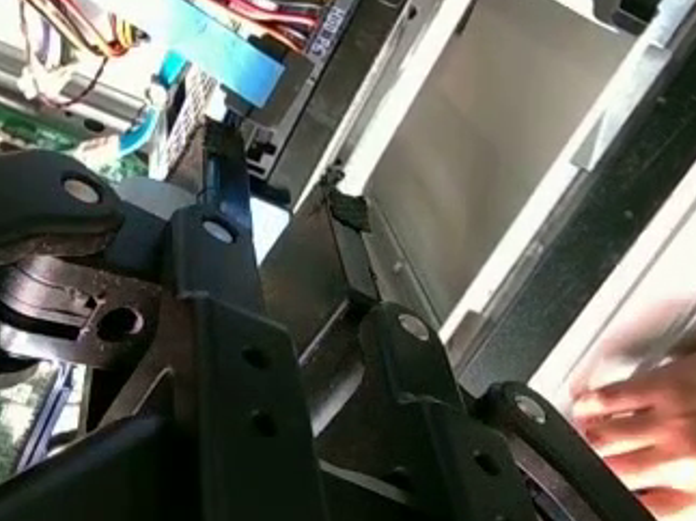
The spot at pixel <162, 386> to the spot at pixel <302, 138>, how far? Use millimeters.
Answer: 128 mm
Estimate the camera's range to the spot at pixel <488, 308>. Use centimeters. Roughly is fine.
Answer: 23 cm
